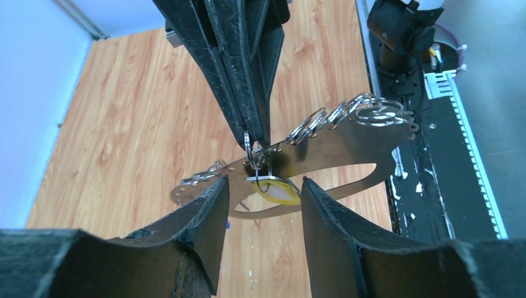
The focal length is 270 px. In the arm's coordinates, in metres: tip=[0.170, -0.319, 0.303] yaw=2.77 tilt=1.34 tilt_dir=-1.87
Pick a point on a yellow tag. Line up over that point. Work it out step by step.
Yellow tag: pixel (280, 195)
Going straight down, the gripper lands at: (265, 182)
Error right in the picture: about 0.006 m
Error up in the picture: about -0.005 m
Picture right, in the arm's axes = (cos(yaw), sin(yaw)) = (cos(2.77), sin(2.77)) = (-0.932, 0.363)
Picture up, in the arm's axes = (-sin(yaw), cos(yaw)) = (-0.363, -0.932)
Move = error right * picture right + error up * picture up = 0.006 * (-0.932, 0.363) + (-0.005) * (-0.363, -0.932) = (-0.004, 0.007) m
Goal = tip + move = (0.170, -0.319) + (-0.004, 0.007) = (0.166, -0.312) m
Length of the move = sqrt((-0.004)^2 + 0.007^2) = 0.008 m
Lined up already (within 0.02 m)? 0.008 < 0.02, so yes
